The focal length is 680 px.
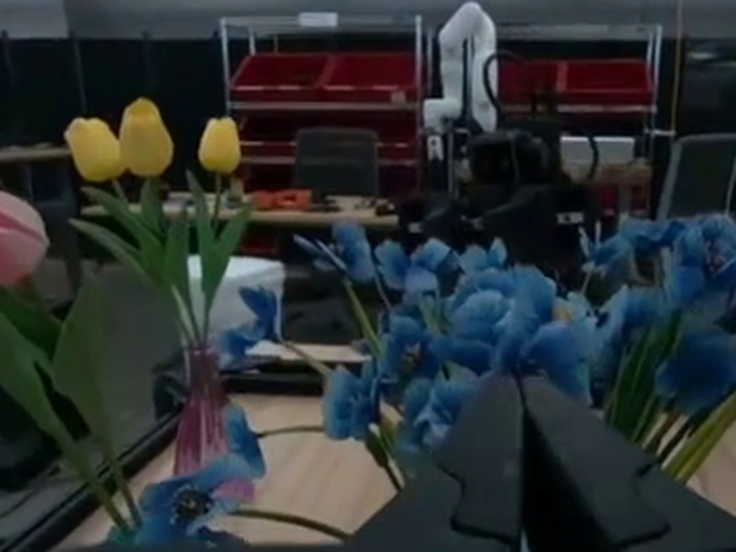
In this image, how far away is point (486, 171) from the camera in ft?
2.17

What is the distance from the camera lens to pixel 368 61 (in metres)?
3.77

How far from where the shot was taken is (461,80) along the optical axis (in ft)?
8.31

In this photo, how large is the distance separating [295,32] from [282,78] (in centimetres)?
38.7

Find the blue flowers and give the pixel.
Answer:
[503, 332]

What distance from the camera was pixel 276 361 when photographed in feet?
2.94

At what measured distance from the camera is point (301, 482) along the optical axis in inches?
25.11

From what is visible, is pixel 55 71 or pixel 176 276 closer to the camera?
pixel 176 276

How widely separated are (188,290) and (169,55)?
14.072 feet

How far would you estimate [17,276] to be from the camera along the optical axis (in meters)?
0.28

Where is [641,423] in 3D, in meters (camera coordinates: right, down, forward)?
(0.107, 0.058, 0.251)

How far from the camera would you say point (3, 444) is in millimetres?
2301

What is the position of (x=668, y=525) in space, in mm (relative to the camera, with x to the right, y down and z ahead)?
(27, 23, 57)

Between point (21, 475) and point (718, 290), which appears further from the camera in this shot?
point (21, 475)

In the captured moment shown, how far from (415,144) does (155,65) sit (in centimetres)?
186.8

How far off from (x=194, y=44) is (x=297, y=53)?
809 millimetres

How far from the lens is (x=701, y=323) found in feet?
0.77

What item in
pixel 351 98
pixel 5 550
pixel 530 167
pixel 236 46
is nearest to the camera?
pixel 5 550
